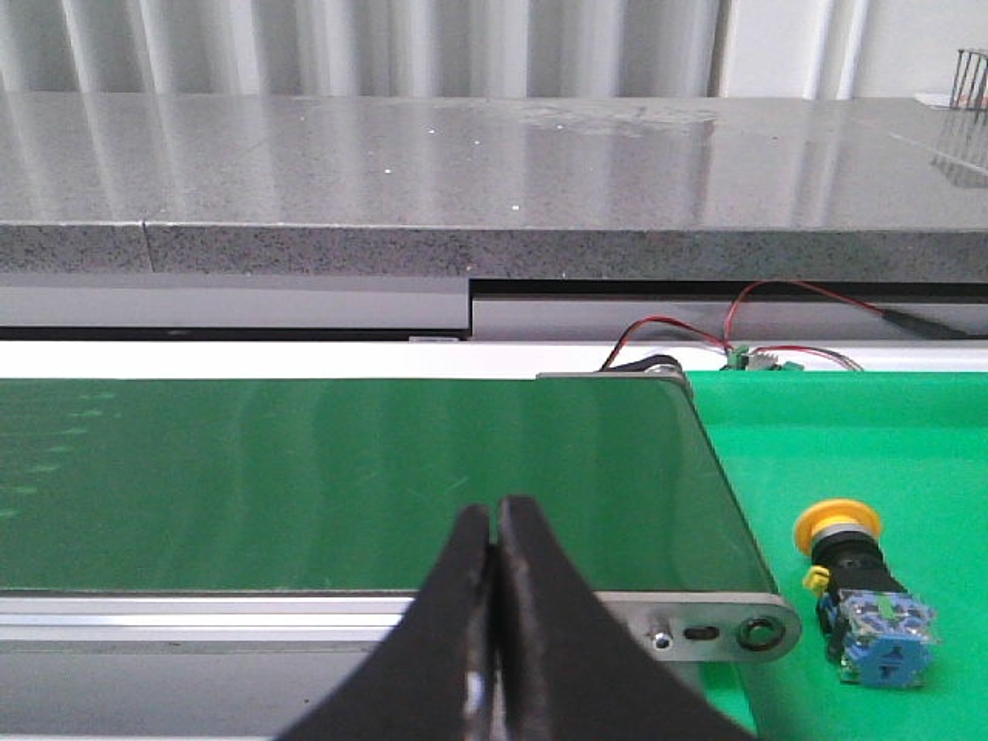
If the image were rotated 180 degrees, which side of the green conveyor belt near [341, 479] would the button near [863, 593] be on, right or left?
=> left
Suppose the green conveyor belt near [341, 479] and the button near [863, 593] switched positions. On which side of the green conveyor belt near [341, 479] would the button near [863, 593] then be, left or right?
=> left
